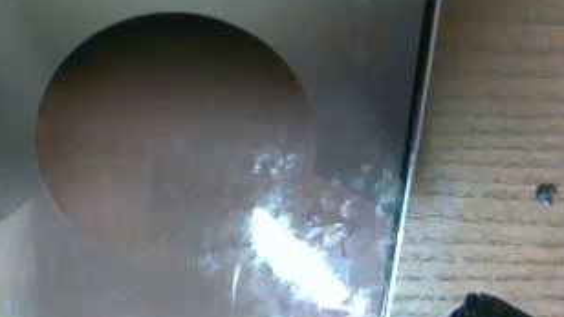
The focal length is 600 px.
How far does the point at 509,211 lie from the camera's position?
0.406 feet

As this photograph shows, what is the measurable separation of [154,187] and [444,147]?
53 mm

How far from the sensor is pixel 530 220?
0.126 metres

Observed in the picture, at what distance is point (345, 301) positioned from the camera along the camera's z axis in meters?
0.121

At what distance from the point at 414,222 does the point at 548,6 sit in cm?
4.5

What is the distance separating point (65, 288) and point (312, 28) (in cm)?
6.7

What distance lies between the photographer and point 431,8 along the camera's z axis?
9.8 cm

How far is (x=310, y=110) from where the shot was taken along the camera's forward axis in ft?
0.334

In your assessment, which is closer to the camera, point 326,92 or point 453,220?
point 326,92

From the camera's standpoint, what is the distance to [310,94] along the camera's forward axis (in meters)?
0.100

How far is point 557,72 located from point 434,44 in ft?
0.076

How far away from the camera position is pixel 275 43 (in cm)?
9.6

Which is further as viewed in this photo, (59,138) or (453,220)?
(453,220)

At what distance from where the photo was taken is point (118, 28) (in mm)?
90

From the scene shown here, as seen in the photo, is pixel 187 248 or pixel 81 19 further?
pixel 187 248

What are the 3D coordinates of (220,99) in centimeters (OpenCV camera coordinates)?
(-1.0, -1.0, 9.8)

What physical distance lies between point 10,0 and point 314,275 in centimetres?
7.3

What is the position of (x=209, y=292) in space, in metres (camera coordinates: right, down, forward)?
(-0.014, 0.026, 0.116)

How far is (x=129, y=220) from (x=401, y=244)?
2.04 inches

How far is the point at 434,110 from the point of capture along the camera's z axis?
11.1cm

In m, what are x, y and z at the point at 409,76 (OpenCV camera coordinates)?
(0.020, -0.014, 0.102)
